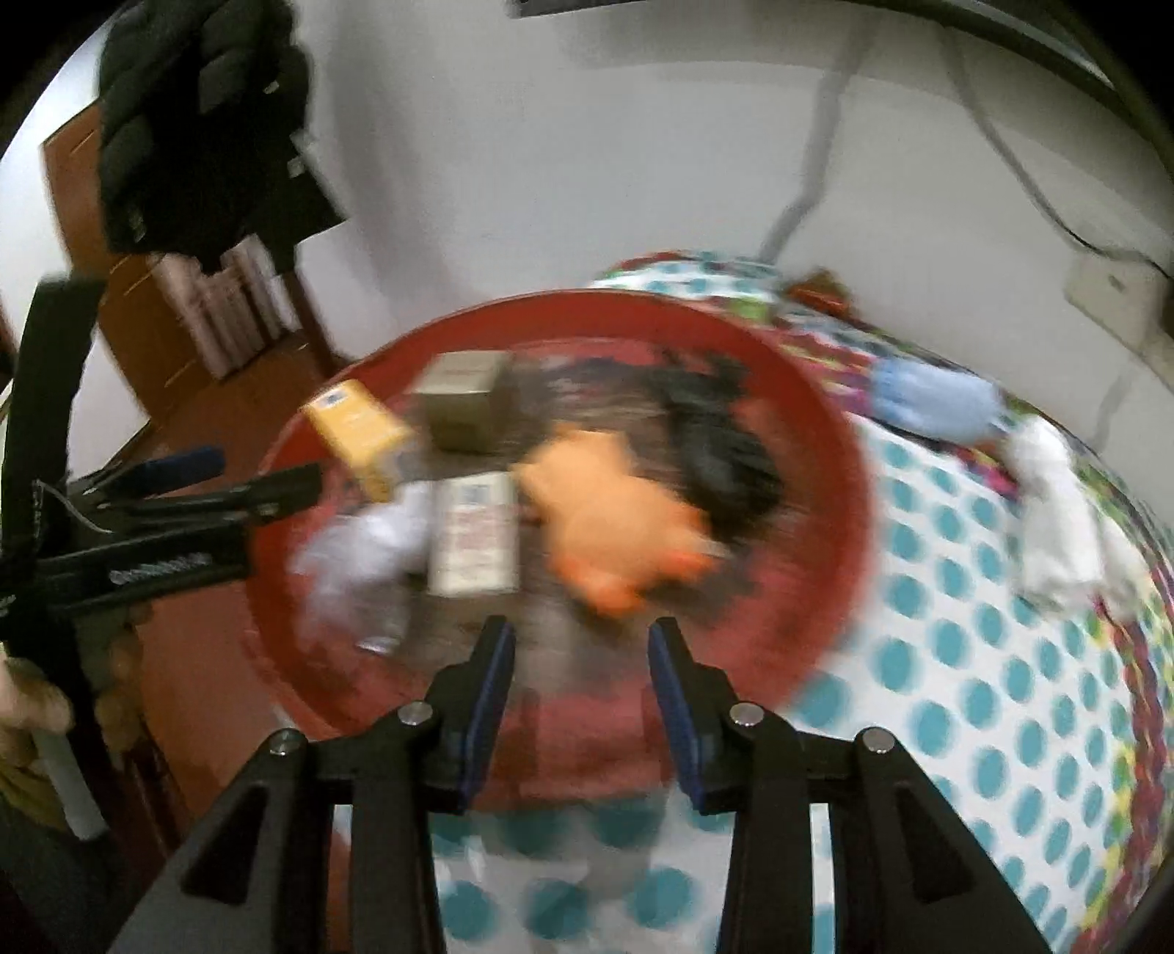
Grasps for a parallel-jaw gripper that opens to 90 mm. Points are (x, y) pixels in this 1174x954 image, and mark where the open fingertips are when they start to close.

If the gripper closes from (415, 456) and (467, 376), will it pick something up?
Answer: Yes

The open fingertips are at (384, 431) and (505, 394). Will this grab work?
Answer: No

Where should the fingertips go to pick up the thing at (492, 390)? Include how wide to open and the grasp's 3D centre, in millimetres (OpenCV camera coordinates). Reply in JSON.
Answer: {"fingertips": [[413, 423], [533, 390]], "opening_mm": 76, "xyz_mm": [-64, -60, 264]}

